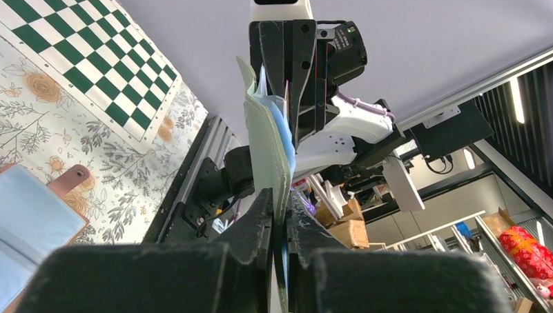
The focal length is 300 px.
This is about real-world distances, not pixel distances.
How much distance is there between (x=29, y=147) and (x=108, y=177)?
10.2cm

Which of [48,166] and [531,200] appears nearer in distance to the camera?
[48,166]

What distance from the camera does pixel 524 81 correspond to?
3.392 m

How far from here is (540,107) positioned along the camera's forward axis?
130.85 inches

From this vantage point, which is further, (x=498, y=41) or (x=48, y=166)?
(x=498, y=41)

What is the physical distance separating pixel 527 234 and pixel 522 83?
70.18 inches

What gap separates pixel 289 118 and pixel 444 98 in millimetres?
781

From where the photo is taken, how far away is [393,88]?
0.828 meters

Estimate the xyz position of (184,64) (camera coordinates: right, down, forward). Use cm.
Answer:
(-24.5, -24.6, 79.8)

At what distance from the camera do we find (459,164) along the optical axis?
467.5cm

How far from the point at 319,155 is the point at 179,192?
276 mm

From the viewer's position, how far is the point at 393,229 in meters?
4.615

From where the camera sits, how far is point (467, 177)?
4501 mm

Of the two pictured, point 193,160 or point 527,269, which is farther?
point 527,269

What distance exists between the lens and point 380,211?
504.6cm

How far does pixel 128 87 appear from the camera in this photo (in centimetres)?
57.1

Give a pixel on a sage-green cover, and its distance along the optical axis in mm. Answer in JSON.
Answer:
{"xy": [268, 152], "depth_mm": 134}

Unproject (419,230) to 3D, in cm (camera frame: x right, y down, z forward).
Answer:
(215.2, 111.7, 438.8)
